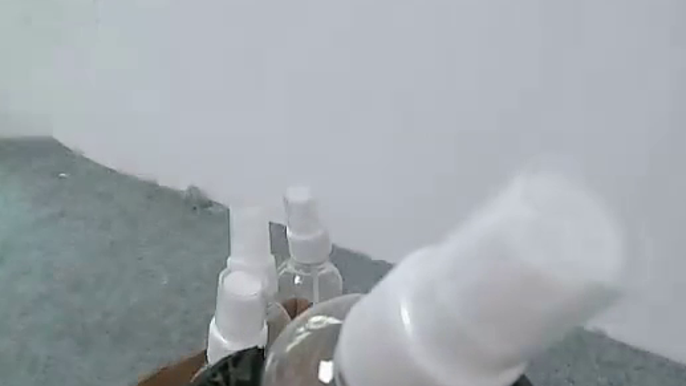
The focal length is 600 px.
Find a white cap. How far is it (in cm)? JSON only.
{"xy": [308, 238], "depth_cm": 31.8}
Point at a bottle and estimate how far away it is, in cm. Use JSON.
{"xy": [311, 279], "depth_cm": 33.2}
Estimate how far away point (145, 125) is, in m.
0.62
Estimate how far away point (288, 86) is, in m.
0.53
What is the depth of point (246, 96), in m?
0.56
